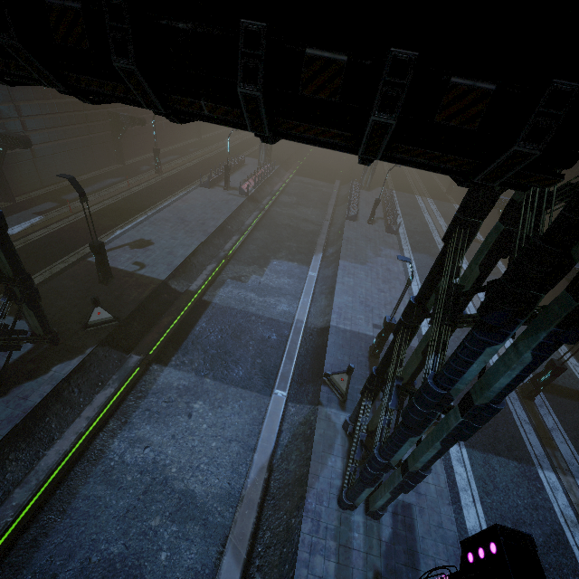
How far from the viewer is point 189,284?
18.4m

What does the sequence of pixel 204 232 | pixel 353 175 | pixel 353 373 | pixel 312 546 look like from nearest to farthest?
1. pixel 312 546
2. pixel 353 373
3. pixel 204 232
4. pixel 353 175

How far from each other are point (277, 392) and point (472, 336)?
9594 millimetres

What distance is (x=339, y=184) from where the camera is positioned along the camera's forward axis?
39.0 meters

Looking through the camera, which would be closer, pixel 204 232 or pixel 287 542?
pixel 287 542

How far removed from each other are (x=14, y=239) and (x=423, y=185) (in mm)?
47325

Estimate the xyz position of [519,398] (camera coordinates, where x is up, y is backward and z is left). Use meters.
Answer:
(-5.35, -14.20, -11.30)

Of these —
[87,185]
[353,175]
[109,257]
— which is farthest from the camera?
[353,175]

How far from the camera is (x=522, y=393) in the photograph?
1418 cm

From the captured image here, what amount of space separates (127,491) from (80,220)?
18.6 meters

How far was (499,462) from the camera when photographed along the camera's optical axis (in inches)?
450

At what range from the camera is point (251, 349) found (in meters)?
15.3

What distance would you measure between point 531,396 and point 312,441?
1122 cm

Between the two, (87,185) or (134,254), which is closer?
(134,254)

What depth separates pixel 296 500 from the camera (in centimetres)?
971

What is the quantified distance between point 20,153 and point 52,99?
5455 millimetres

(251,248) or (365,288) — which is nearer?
(365,288)

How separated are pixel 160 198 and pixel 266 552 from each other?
1008 inches

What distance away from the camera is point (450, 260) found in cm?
657

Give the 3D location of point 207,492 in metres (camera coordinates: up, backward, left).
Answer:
(-7.05, -10.05, 2.84)

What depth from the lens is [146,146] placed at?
34.5 metres

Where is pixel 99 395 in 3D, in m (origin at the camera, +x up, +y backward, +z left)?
(-4.17, -11.37, 7.44)

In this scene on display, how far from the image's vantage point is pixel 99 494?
9531 millimetres
